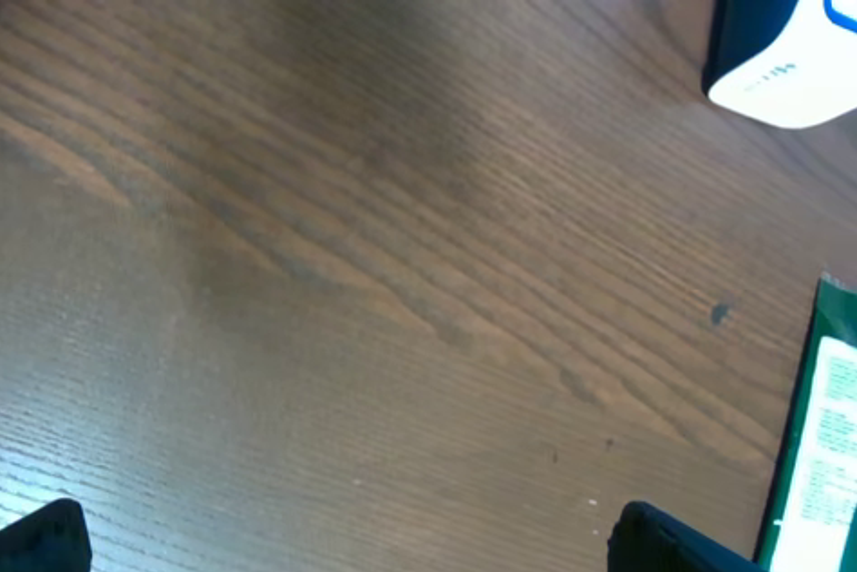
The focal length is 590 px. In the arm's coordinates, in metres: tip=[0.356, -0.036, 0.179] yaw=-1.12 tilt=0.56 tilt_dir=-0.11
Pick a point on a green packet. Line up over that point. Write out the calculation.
Green packet: pixel (839, 524)
Where the gripper would land: (215, 403)
Offset right in the image ≈ 0.401 m
Offset up in the image ≈ -0.087 m
Image right, in the arm's axes = (cos(yaw), sin(yaw)) = (cos(-1.12), sin(-1.12)) = (0.436, -0.900)
Image up, in the arm's axes = (-sin(yaw), cos(yaw)) = (0.900, 0.436)
Move = offset right × image right + offset up × image up = 0.401 × (0.436, -0.900) + (-0.087) × (0.900, 0.436) = (0.097, -0.399) m
Goal = tip + move = (0.356, -0.036) + (0.097, -0.399) = (0.453, -0.435) m
Length of the move = √(0.097² + (-0.399)²) = 0.411 m
Lined up before moving (within 0.02 m)? 0.411 ≥ 0.02, so no
